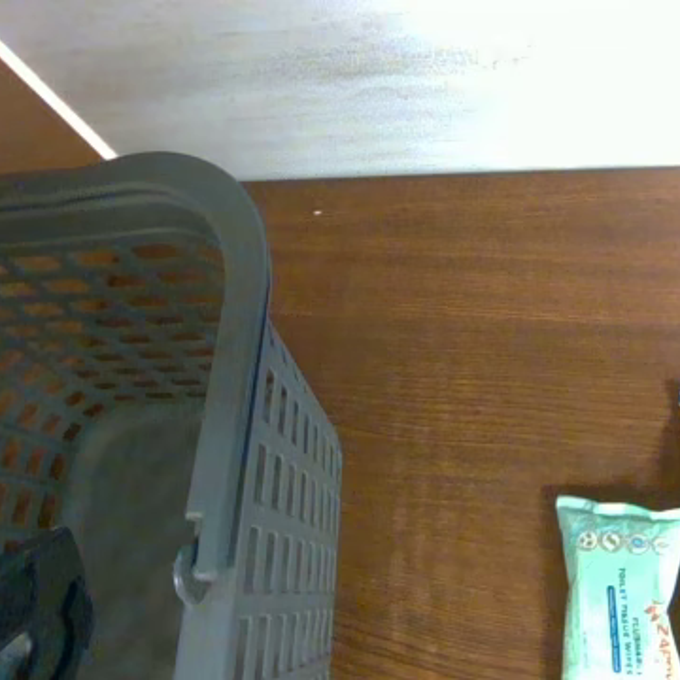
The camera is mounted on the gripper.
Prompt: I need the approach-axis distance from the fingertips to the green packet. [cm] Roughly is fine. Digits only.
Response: 23

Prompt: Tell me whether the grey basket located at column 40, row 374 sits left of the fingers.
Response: Yes.

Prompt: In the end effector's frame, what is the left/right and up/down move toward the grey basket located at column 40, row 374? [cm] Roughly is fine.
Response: 26 left, then 15 down

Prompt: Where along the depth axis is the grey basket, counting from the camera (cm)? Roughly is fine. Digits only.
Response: 45

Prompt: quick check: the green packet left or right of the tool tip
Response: right

